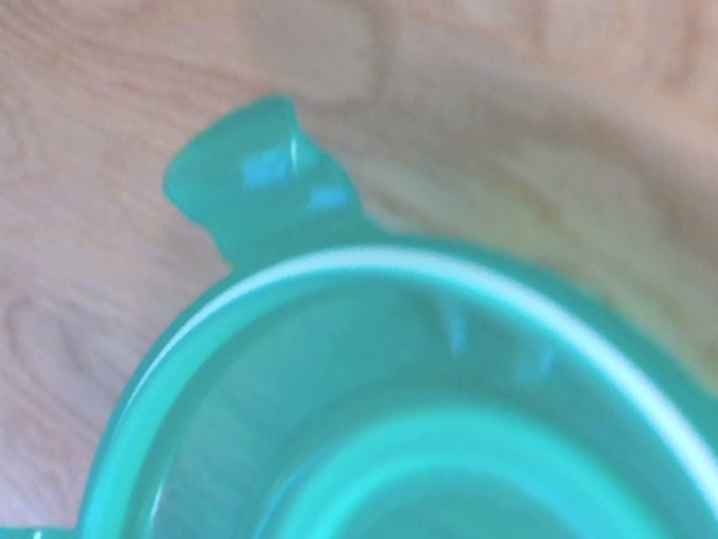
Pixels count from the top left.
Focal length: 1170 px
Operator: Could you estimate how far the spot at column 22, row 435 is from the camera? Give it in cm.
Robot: roughly 30cm
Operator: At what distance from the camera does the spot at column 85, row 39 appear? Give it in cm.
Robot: roughly 27cm
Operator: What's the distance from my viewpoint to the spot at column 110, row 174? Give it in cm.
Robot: roughly 27cm
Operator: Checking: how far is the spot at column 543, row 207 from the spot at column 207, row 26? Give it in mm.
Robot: roughly 90mm
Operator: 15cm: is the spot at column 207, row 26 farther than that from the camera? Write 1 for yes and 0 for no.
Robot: 1
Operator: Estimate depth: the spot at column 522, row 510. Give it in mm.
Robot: roughly 181mm
